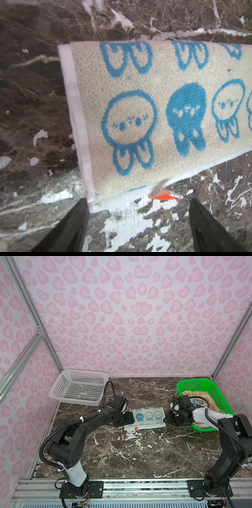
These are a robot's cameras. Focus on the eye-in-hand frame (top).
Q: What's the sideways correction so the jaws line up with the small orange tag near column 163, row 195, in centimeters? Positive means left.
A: -3
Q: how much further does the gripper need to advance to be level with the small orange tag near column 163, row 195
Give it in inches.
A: 2
